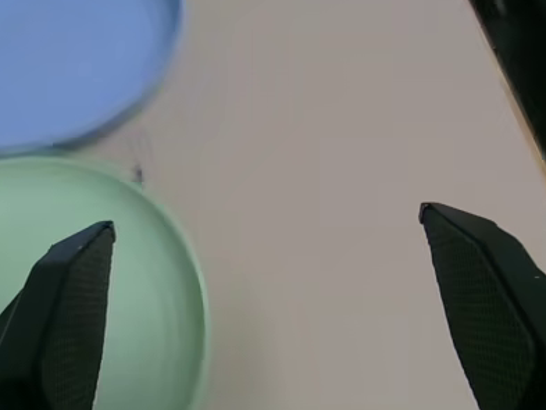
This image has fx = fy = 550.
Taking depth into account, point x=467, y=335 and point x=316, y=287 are 0.154 m apart.
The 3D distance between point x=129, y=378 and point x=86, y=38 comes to 0.213 m.
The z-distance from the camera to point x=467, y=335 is 0.109 m.
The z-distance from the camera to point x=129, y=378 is 0.237 m.
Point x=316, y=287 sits 0.261 m from the camera.
